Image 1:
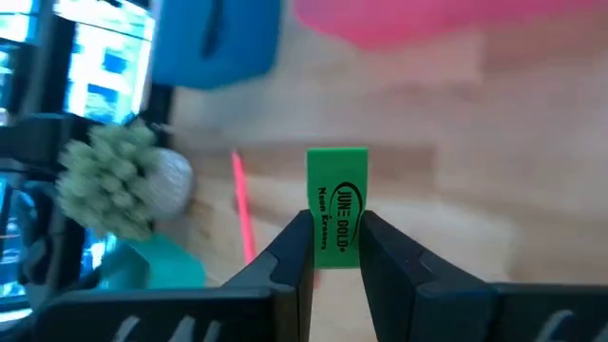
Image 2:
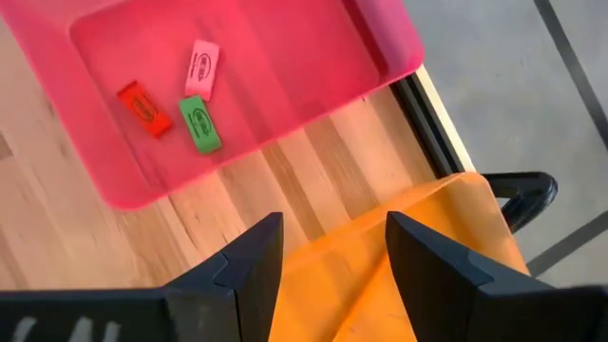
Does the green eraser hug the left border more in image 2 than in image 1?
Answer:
yes
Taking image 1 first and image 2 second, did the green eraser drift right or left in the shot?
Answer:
left
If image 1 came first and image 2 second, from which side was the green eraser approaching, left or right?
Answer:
right
